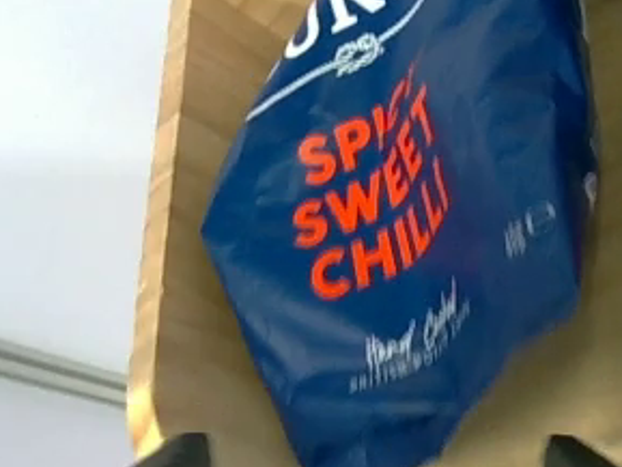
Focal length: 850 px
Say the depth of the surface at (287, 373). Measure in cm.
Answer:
around 22.2 centimetres
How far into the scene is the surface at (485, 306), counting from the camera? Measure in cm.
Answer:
around 16.5 centimetres
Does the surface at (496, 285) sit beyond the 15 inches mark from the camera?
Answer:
no
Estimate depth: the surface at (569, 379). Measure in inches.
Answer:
around 7.0 inches
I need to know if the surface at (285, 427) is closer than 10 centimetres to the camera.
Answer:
no
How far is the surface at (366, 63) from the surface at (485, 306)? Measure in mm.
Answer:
around 77 millimetres
